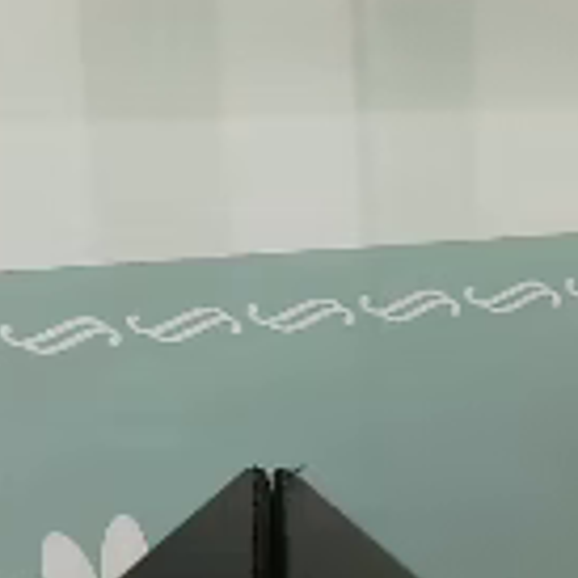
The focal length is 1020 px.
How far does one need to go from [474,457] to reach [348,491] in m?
0.042

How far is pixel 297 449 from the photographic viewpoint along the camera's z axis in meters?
0.297

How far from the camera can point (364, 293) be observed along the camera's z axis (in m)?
0.302

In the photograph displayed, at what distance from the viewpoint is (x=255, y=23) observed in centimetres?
29.2

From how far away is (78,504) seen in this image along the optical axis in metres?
0.279

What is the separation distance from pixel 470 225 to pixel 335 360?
5.9 centimetres

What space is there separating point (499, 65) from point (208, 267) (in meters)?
0.110

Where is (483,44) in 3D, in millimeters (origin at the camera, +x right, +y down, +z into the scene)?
(59, -74, 312)

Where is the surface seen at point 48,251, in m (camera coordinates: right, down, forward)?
(-0.065, -0.010, 0.277)

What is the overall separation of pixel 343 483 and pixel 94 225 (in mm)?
105

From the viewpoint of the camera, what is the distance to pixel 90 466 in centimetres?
28.0

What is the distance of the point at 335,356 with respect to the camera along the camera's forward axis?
0.984 feet

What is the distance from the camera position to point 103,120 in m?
0.281

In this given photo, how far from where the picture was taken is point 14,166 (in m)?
0.274

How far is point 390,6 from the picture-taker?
303mm

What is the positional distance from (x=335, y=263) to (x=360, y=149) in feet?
0.113

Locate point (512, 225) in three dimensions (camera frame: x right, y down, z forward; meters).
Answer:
(0.069, -0.020, 0.315)

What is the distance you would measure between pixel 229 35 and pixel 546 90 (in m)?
0.101
